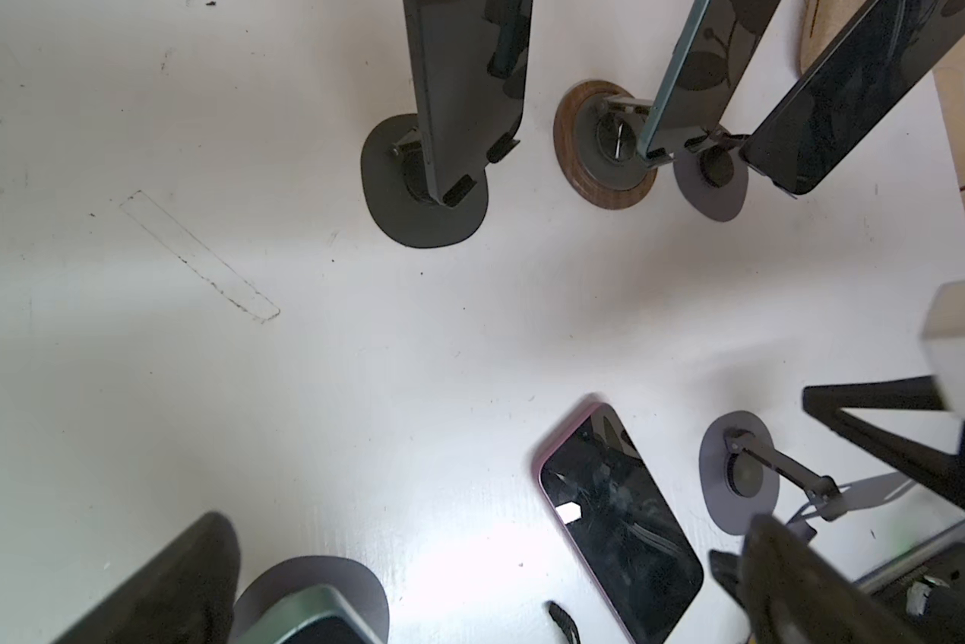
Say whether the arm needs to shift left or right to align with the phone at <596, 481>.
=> right
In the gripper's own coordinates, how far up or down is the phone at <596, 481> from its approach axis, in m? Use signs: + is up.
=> -0.180
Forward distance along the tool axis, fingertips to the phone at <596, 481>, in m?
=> 0.166
